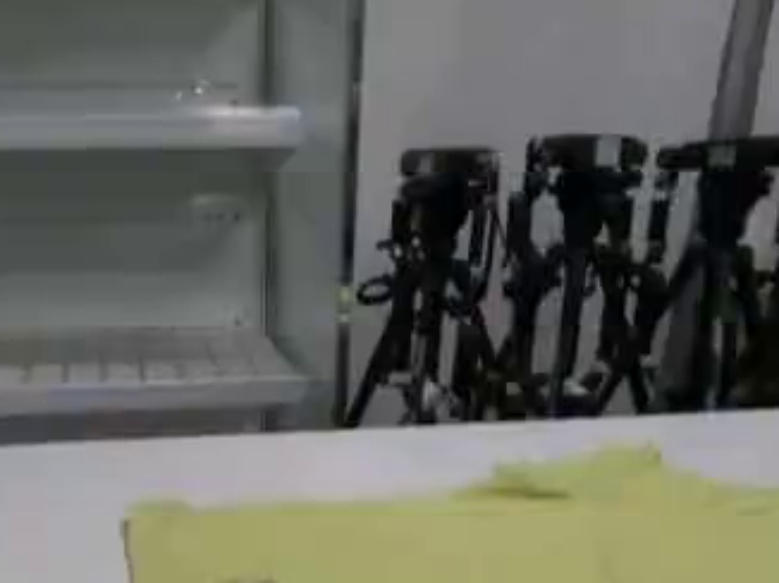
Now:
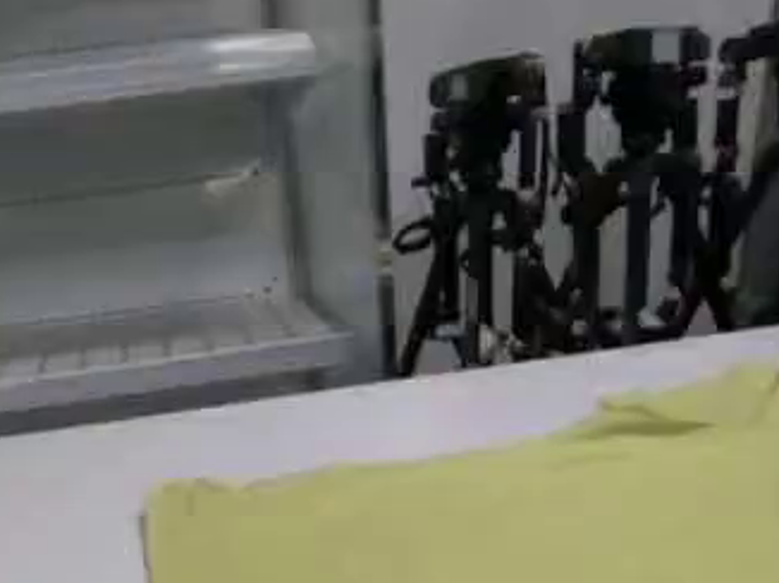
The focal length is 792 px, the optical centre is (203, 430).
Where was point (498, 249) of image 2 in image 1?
[446, 313]
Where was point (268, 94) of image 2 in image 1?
[256, 154]
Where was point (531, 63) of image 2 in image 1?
[488, 159]
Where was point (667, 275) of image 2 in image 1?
[595, 350]
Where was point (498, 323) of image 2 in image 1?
[441, 378]
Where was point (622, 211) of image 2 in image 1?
[558, 290]
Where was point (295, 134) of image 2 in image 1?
[277, 188]
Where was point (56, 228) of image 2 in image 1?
[48, 246]
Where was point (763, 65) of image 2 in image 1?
[691, 175]
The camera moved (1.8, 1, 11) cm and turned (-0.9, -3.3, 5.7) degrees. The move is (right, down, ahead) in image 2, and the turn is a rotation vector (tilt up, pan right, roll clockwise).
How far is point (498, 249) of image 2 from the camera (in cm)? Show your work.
Same point in image 1: (446, 313)
Lens distortion: small
Corrected for the turn = (446, 313) rotated by (0.9, 3.3, -5.7) degrees = (484, 271)
Disparity in y = 271 - 249 = 22 px
Pixels from centre = 271 - 430 = -159 px
Depth = (focal length * move down - pixels from centre * move ahead) / disparity = (792 * 1 - (-159) * 11) / 22 = (792 - (-1749)) / 22 = 2541 / 22 = 115.5 cm
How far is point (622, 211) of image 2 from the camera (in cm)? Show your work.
Same point in image 1: (558, 290)
Lens distortion: small
Corrected for the turn = (558, 290) rotated by (0.9, 3.3, -5.7) degrees = (599, 235)
Disparity in y = 235 - 211 = 24 px
Pixels from centre = 235 - 430 = -195 px
Depth = (focal length * move down - pixels from centre * move ahead) / disparity = (792 * 1 - (-195) * 11) / 24 = (792 - (-2145)) / 24 = 2937 / 24 = 122.4 cm
